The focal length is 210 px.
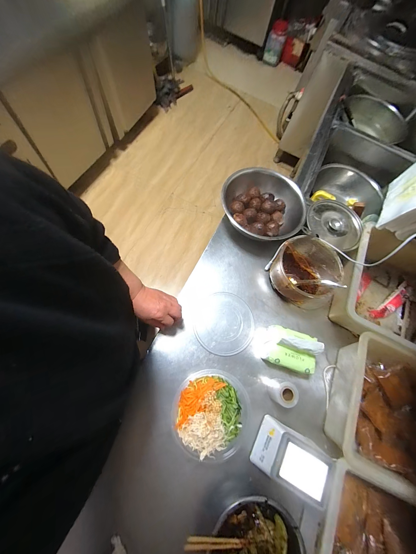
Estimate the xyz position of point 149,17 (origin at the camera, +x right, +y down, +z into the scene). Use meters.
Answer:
(-0.503, -2.237, 1.821)

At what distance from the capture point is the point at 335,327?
2.071ft

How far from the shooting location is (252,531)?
0.424 meters

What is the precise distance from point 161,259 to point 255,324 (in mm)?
1022

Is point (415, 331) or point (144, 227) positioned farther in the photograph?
point (144, 227)

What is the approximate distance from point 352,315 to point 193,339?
401 millimetres

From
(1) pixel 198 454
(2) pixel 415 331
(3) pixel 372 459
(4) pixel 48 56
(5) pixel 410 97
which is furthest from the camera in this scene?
(5) pixel 410 97

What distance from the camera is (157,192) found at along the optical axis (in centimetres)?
171.1

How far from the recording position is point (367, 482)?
18.53 inches

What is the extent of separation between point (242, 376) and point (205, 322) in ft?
0.546

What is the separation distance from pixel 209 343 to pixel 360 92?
1.787m

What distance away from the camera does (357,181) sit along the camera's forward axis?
3.524 ft

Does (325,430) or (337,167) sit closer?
(325,430)

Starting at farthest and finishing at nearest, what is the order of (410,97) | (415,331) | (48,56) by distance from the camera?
(410,97) > (48,56) > (415,331)

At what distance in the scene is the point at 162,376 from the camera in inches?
20.24

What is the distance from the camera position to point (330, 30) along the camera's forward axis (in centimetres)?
160.3

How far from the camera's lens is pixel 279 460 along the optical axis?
0.416 meters

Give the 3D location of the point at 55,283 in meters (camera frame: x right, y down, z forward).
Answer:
(-0.134, 0.006, 0.186)

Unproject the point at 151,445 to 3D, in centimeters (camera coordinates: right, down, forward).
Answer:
(-12.4, 37.3, 46.6)

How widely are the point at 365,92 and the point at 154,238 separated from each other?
162.1 cm

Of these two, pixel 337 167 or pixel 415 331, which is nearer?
pixel 415 331

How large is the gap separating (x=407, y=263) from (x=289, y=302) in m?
0.416

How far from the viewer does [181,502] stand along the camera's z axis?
17.61 inches
